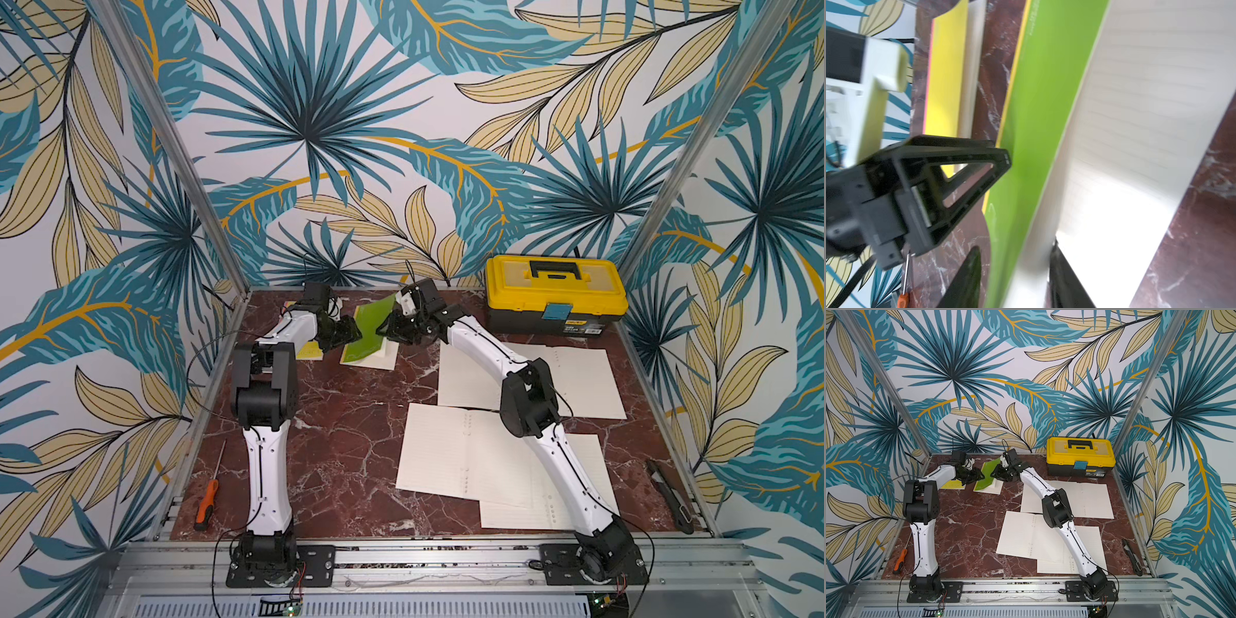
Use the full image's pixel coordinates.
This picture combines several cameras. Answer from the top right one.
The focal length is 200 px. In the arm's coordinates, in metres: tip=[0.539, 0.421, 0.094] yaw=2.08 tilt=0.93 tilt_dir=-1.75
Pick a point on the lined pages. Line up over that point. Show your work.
Lined pages: at (1162, 92)
Going straight down, the gripper lands at: (1083, 224)
Offset right in the image ≈ 0.051 m
Offset up in the image ≈ 0.079 m
Image right, in the arm's axes = (cos(yaw), sin(yaw)) = (cos(2.08), sin(2.08)) = (-0.487, 0.873)
Image up, in the arm's axes = (-sin(yaw), cos(yaw)) = (-0.873, -0.487)
Move = offset right × image right + offset up × image up = 0.051 × (-0.487, 0.873) + 0.079 × (-0.873, -0.487) = (-0.094, 0.006) m
Target = tip + move = (0.539, 0.421) + (-0.094, 0.006) = (0.445, 0.427) m
Length of the move = √((-0.094)² + 0.006²) = 0.094 m
Lined up before the move (within 0.02 m)? 0.094 ≥ 0.02, so no
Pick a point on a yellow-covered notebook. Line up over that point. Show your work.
Yellow-covered notebook: at (947, 76)
Going straight down, the gripper lands at: (1083, 224)
Offset right in the image ≈ -0.198 m
Offset up in the image ≈ 0.154 m
Image right, in the arm's axes = (cos(yaw), sin(yaw)) = (cos(2.08), sin(2.08)) = (-0.487, 0.873)
Image up, in the arm's axes = (-sin(yaw), cos(yaw)) = (-0.873, -0.487)
Move = offset right × image right + offset up × image up = -0.198 × (-0.487, 0.873) + 0.154 × (-0.873, -0.487) = (-0.038, -0.248) m
Target = tip + move = (0.539, 0.421) + (-0.038, -0.248) = (0.501, 0.173) m
Length of the move = √((-0.038)² + (-0.248)²) = 0.251 m
Lined up before the move (within 0.02 m)? 0.251 ≥ 0.02, so no
